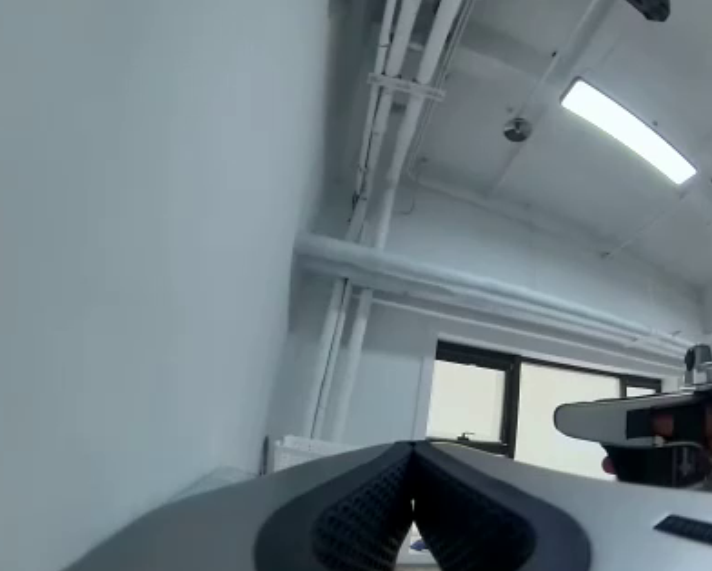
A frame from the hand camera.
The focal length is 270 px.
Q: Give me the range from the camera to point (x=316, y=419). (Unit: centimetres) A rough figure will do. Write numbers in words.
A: One hundred sixty-six centimetres
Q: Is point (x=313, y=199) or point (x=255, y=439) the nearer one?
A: Point (x=255, y=439)
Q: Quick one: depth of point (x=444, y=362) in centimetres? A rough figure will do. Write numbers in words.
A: Two hundred thirty-five centimetres
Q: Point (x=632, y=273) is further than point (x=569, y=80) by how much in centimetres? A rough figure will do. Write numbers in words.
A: One hundred eleven centimetres
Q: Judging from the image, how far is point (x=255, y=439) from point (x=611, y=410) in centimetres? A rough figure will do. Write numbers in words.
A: One hundred eighty-nine centimetres
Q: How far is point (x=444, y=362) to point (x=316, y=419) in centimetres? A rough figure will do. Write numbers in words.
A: One hundred twenty-eight centimetres
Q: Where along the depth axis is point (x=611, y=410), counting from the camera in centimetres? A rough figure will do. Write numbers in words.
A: Twelve centimetres
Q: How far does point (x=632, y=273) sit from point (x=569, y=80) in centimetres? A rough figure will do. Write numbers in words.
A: Two hundred seventy-five centimetres
